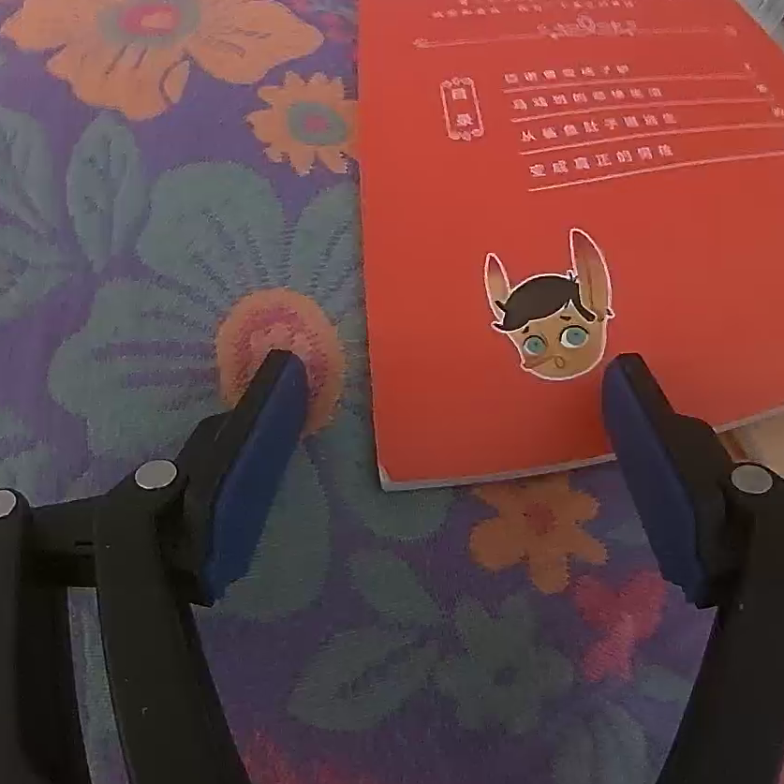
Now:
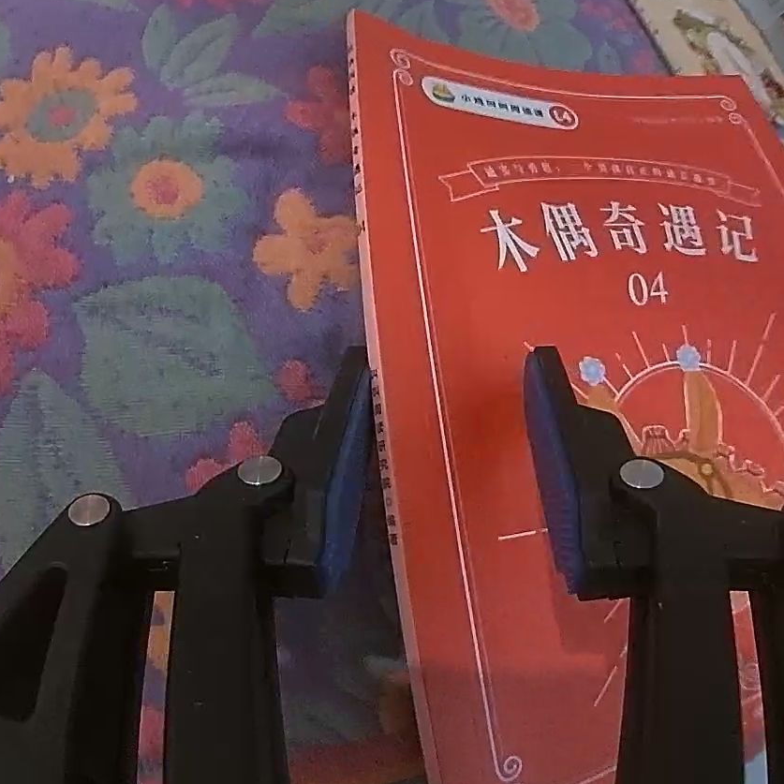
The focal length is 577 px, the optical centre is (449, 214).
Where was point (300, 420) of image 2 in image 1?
on the gripper
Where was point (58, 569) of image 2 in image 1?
on the gripper
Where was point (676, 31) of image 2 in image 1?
hidden
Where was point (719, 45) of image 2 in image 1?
hidden
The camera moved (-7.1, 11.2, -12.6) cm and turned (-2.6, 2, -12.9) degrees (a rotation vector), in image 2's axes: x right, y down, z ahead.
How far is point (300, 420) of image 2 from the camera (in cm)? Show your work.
Same point in image 1: it moves with the camera, so can't triangulate
Estimated depth ≈ 9.1 cm
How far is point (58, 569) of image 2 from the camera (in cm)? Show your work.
Same point in image 1: it moves with the camera, so can't triangulate
Estimated depth ≈ 5.1 cm
